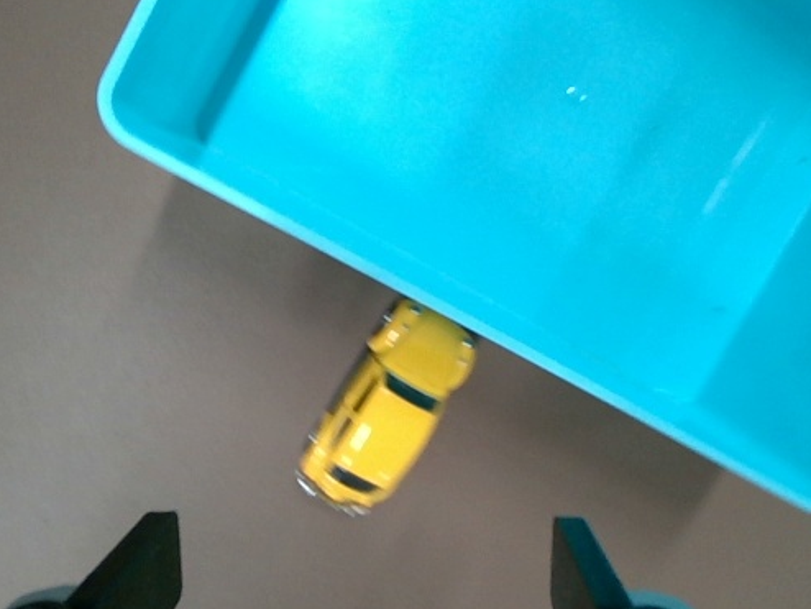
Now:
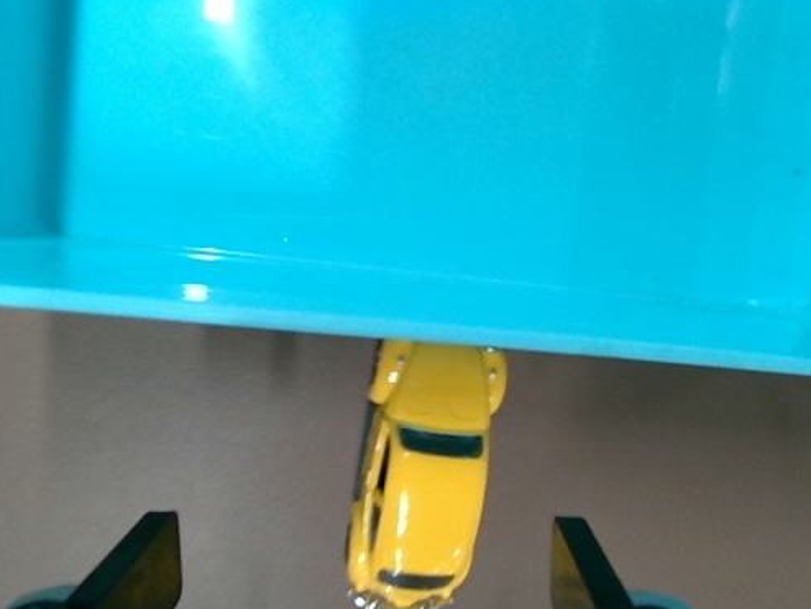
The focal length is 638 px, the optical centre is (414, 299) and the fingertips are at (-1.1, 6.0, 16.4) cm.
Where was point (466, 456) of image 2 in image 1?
[423, 409]
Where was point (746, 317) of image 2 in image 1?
[647, 392]
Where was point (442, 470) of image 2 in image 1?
[405, 412]
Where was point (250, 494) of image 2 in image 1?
[254, 378]
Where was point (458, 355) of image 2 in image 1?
[444, 338]
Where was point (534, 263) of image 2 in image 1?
[520, 296]
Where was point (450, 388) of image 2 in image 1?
[429, 359]
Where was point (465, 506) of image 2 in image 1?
[410, 442]
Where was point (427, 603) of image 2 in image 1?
[352, 504]
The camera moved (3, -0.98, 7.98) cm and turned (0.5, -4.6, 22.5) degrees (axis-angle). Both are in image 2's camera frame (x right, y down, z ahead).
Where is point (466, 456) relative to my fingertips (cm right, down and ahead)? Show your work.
In image 1: (423, 409)
Lens distortion: small
Corrected for the turn = (423, 409) rotated by (-0.5, 4.6, -22.5) degrees = (516, 393)
Shift in y = 393 - 456 = -63 px
Pixels from centre = 393 - 299 = 94 px
Depth = (focal length * move down - pixels from centre * move ahead) / shift = (638 * (-0.98) - 94 * 7.98) / (-63) = (-625.24 - 750.12) / (-63) = -1375.36 / (-63) = 21.8 cm
Right of the camera = (x - centre x) * depth / focal length = (466 - 414) * 21.8 / 638 = 1.8 cm
Down from the camera = (y - centre y) * depth / focal length = (456 - 299) * 21.8 / 638 = 5.4 cm
Offset = (right, down, depth) - fingertips = (1.8, 5.4, 21.8) - (-1.1, 6.0, 16.4) = (2.9, -0.6, 5.4) cm
Between the fingers? no
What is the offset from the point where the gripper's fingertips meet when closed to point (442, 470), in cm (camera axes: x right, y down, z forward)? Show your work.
In image 1: (405, 412)
Lens distortion: small
Corrected for the turn = (405, 412) rotated by (-0.5, 4.6, -22.5) degrees = (500, 403)
Shift in y = 403 - 470 = -67 px
Pixels from centre = 403 - 299 = 104 px
Depth = (focal length * move down - pixels from centre * move ahead) / shift = (638 * (-0.98) - 104 * 7.98) / (-67) = (-625.24 - 829.92) / (-67) = -1455.16 / (-67) = 21.7 cm
Right of the camera = (x - centre x) * depth / focal length = (442 - 414) * 21.7 / 638 = 1.0 cm
Down from the camera = (y - centre y) * depth / focal length = (470 - 299) * 21.7 / 638 = 5.8 cm
Offset = (right, down, depth) - fingertips = (1.0, 5.8, 21.7) - (-1.1, 6.0, 16.4) = (2.1, -0.2, 5.3) cm
Between the fingers? no
